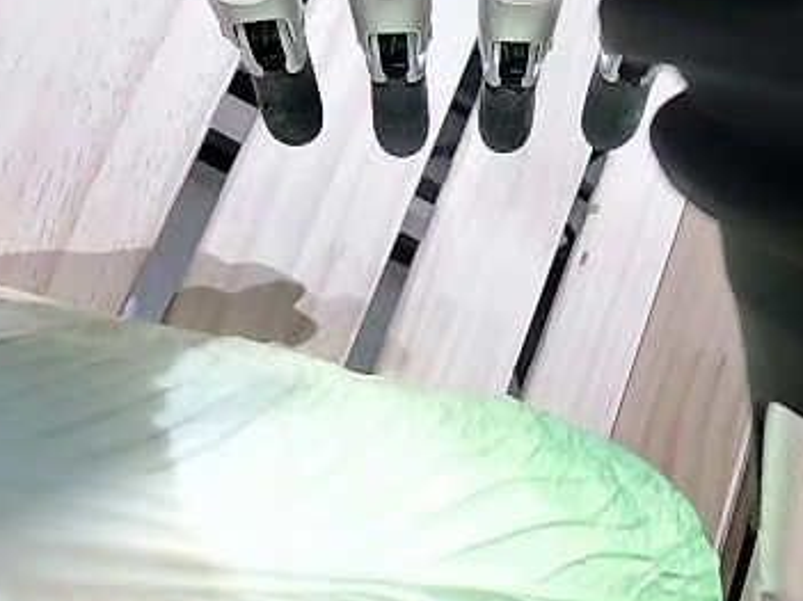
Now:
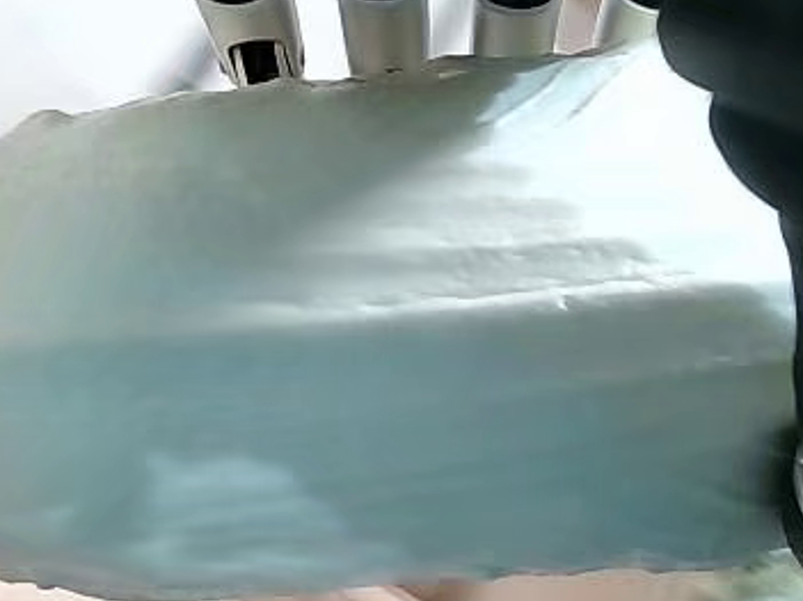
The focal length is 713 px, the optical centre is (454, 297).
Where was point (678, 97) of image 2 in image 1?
out of view
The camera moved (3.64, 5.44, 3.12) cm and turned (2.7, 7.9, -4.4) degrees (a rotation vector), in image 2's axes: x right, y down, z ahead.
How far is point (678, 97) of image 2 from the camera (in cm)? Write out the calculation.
Same point in image 1: out of view, so can't triangulate
Estimated depth: about 10.7 cm
